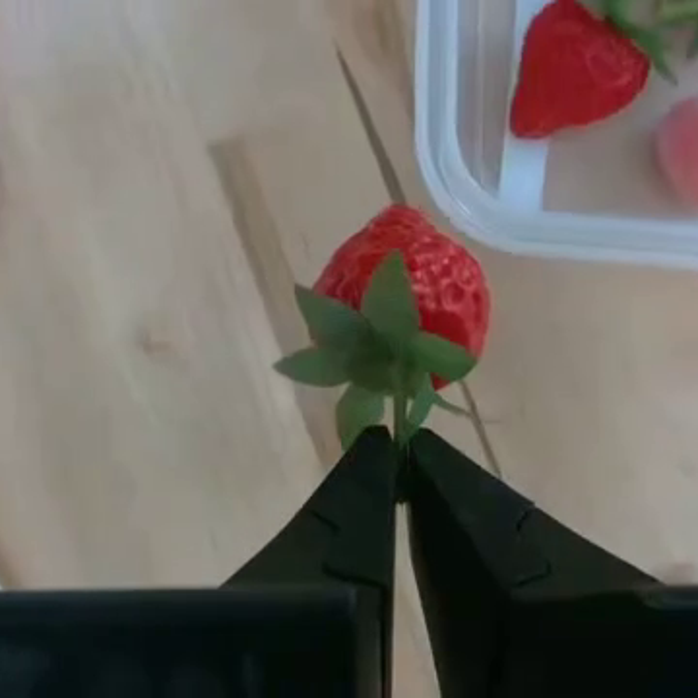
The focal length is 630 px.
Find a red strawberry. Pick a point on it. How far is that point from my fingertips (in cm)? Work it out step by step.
Where the fingertips would meet: at (414, 455), depth ≈ 10.9 cm
Red strawberry: at (582, 80), depth ≈ 15.2 cm
Ahead = object depth − fingertip depth = 15.2 − 10.9 = 4.3 cm
Right of the fingertips ≈ 4.5 cm
Down from the fingertips ≈ -8.3 cm
Straight-line distance = √(ahead² + right² + down²) = √(4.3² + 4.5² + (-8.3)²) = 10.4 cm
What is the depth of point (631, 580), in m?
0.061
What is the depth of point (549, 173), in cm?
17.4
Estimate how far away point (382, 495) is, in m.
0.078
